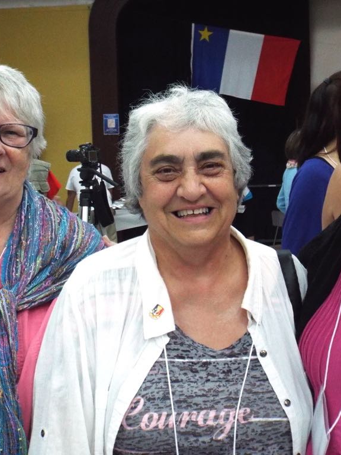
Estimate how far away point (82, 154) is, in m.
3.262
